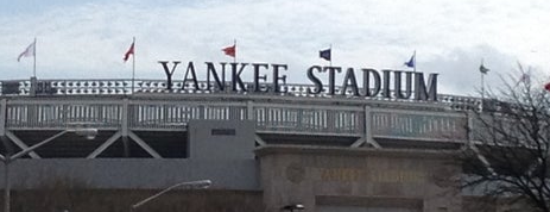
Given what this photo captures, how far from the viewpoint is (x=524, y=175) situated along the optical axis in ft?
198

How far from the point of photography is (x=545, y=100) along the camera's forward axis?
62043 mm

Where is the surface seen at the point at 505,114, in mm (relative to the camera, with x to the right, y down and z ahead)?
(7774, 301, 64396)

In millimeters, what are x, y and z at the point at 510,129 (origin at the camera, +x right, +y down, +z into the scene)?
(8050, 794, 65333)

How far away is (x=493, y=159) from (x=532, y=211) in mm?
2656

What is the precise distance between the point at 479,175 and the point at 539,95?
133 inches

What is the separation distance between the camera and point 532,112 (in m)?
60.9

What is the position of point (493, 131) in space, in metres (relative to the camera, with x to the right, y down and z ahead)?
(7.23, 0.85, 63.13)

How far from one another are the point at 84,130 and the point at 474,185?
12941mm

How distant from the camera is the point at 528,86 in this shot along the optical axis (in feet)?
204

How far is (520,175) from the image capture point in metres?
60.2

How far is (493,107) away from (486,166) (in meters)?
15.5

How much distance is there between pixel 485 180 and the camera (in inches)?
2393

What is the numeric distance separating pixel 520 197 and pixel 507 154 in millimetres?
1523

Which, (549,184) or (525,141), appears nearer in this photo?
(525,141)

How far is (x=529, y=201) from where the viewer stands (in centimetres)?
6140

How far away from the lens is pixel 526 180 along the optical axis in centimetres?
6091

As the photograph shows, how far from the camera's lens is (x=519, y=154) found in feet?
202

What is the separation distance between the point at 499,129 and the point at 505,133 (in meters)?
0.33
